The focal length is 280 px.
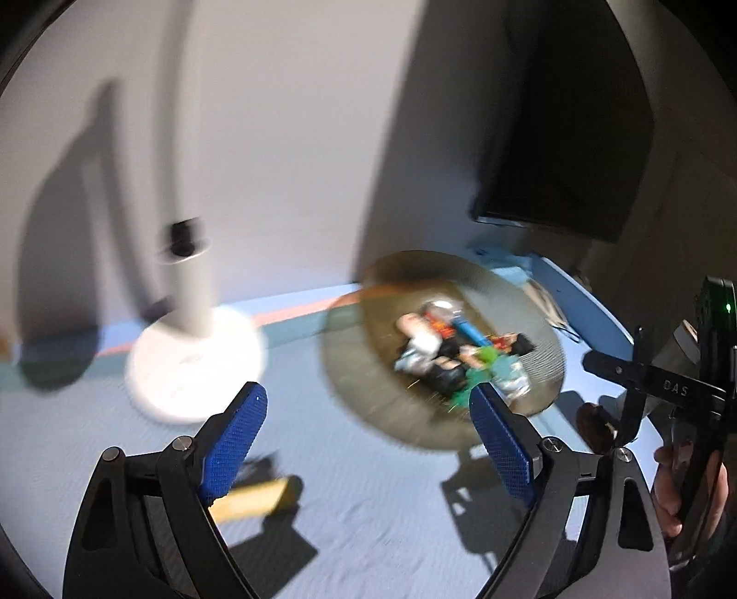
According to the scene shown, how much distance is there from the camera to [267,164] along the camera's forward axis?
272 millimetres

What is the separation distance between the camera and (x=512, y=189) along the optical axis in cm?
32.3

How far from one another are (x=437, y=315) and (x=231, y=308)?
26.5 cm

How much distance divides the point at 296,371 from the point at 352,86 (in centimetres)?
32.3

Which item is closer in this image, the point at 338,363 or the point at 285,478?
the point at 285,478

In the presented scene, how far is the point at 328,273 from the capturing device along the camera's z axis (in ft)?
1.375

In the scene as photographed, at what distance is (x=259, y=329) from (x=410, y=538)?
27.0 centimetres

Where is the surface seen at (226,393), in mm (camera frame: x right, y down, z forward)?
(-127, 79, 229)

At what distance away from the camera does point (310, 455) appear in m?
0.220

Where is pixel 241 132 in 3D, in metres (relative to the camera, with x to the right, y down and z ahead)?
(-0.129, -0.182, 0.233)

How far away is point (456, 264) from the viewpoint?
1.383 ft

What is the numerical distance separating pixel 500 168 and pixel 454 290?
0.202m

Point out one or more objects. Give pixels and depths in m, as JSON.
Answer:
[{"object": "yellow block", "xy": [251, 500], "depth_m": 0.170}, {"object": "light blue table", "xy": [369, 516], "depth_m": 0.187}, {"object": "round woven tray", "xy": [369, 406], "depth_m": 0.272}]

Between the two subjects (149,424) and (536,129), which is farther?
(536,129)

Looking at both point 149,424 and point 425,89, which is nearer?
point 149,424

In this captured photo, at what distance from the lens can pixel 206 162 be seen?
9.22 inches

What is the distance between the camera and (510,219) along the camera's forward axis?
0.363 meters

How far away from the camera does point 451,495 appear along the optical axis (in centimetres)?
21.0
